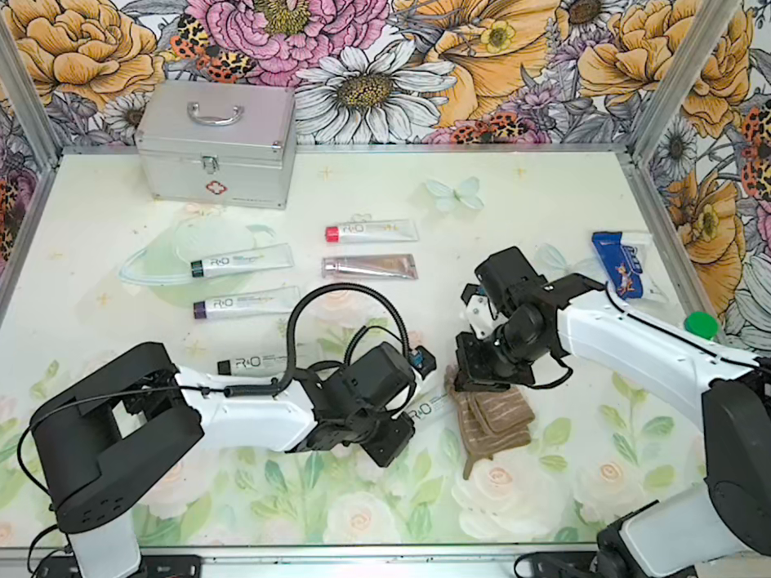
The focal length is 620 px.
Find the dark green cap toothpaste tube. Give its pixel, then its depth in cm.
(259, 258), 105.7 cm
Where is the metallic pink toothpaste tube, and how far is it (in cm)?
(395, 265), 105.6 cm
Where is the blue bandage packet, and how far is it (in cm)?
(622, 262), 102.7 cm
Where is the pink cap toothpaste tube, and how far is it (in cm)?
(381, 231), 109.2 cm
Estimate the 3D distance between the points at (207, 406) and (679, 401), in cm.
39.2
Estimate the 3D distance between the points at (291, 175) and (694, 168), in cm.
73.0
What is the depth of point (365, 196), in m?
1.159
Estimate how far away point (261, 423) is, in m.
0.570
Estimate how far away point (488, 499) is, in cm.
82.5
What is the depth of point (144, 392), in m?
0.524
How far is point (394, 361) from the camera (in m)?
0.712
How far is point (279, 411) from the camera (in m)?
0.589
